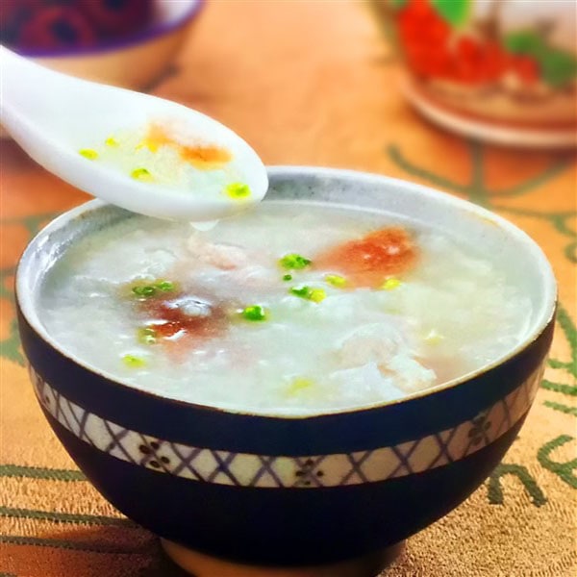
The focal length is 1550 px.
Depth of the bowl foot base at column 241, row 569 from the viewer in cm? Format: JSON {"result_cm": 34.9}
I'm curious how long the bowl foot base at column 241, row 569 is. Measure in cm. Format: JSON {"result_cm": 5.2}
